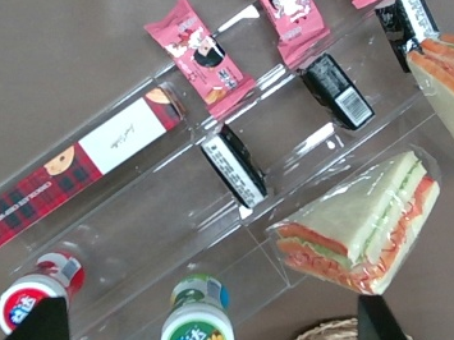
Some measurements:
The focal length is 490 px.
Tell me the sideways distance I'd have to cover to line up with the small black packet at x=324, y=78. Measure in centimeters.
Best guess: 7.5 centimeters right.

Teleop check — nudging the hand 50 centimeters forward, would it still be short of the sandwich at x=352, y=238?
No.

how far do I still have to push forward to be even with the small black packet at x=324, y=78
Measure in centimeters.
The small black packet at x=324, y=78: 29.4 centimeters.

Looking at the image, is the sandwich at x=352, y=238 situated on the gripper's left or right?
Easy: right.

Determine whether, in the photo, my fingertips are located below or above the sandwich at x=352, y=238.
The fingertips appear below the sandwich at x=352, y=238 in the photo.

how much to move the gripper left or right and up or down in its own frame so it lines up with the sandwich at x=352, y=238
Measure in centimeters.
Go 8.1 centimeters right and 4.5 centimeters down.

